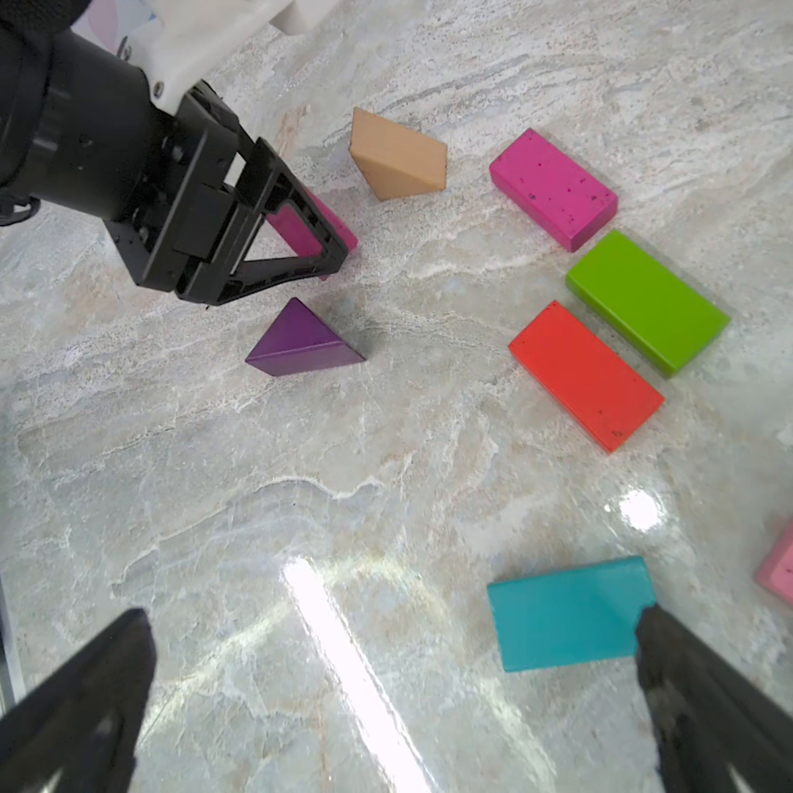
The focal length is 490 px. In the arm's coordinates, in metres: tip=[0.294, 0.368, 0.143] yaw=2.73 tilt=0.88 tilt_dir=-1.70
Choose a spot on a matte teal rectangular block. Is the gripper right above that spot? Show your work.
Matte teal rectangular block: at (567, 617)
Spot straight below the gripper: (496, 595)
Gap right in the picture ~ 0.027 m
Gap up in the picture ~ -0.006 m
Picture right, in the arm's axes = (cos(yaw), sin(yaw)) = (cos(2.73), sin(2.73)) = (-0.916, 0.400)
Picture up, in the arm's axes = (-sin(yaw), cos(yaw)) = (-0.400, -0.916)
Move = gap right * picture right + gap up * picture up = 0.027 * (-0.916, 0.400) + (-0.006) * (-0.400, -0.916) = (-0.022, 0.016) m
Target = tip + move = (0.294, 0.368) + (-0.022, 0.016) = (0.272, 0.384) m
Distance to move = sqrt((-0.022)**2 + 0.016**2) = 0.027 m
Lined up (within 0.02 m)? 0.027 >= 0.02, so no
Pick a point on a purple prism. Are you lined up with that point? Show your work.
Purple prism: at (298, 345)
Spot straight below the gripper: (496, 595)
Gap right in the picture ~ -0.089 m
Gap up in the picture ~ 0.104 m
Picture right, in the arm's axes = (cos(yaw), sin(yaw)) = (cos(2.73), sin(2.73)) = (-0.916, 0.400)
Picture up, in the arm's axes = (-sin(yaw), cos(yaw)) = (-0.400, -0.916)
Move = gap right * picture right + gap up * picture up = -0.089 * (-0.916, 0.400) + 0.104 * (-0.400, -0.916) = (0.040, -0.131) m
Target = tip + move = (0.294, 0.368) + (0.040, -0.131) = (0.334, 0.237) m
Distance to move = sqrt(0.040**2 + (-0.131)**2) = 0.137 m
Lined up (within 0.02 m)? 0.137 >= 0.02, so no
